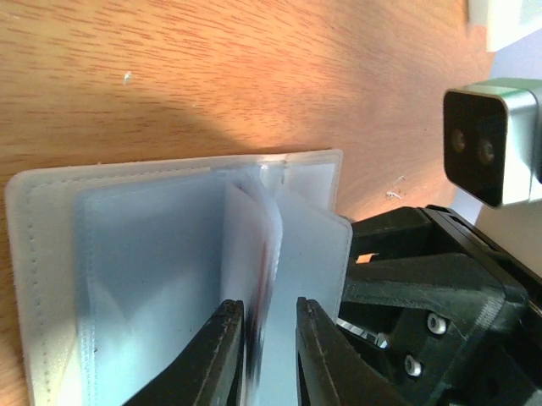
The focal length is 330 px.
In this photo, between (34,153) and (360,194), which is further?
(360,194)

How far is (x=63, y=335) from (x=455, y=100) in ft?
0.501

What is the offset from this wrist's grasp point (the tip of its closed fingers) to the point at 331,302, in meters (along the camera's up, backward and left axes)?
(0.000, -0.015, -0.021)

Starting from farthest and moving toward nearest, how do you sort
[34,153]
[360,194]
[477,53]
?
[477,53]
[360,194]
[34,153]

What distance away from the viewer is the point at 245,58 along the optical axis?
0.118 metres

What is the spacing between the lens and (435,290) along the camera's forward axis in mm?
107

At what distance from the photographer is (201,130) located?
112mm

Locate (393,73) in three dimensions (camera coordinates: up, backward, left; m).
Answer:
(0.087, -0.226, -0.086)

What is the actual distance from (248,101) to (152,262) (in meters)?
0.068

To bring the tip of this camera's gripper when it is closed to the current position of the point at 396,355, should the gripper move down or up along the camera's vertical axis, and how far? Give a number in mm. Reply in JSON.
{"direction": "down", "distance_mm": 27}

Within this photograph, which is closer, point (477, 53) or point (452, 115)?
point (452, 115)

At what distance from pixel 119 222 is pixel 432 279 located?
10.1cm

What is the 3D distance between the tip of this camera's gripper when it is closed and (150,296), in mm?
42

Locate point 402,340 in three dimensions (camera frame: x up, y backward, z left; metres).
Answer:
(-0.055, -0.128, -0.052)

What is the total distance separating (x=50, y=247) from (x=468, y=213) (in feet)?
2.282

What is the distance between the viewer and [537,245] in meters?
0.123

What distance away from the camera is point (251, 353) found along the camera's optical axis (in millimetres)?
93

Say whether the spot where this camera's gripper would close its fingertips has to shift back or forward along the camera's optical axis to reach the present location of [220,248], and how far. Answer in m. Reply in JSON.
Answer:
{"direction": "forward", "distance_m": 0.034}

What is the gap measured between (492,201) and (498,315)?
4.0 centimetres

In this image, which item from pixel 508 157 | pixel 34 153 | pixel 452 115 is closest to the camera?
pixel 34 153

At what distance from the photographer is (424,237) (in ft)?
0.491

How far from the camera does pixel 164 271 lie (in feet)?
0.367

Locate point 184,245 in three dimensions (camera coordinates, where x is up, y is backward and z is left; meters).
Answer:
(-0.016, -0.116, 0.029)

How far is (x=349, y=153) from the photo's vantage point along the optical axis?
0.678ft

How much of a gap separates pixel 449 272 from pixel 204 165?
3.63 inches

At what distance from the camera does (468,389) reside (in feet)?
0.391
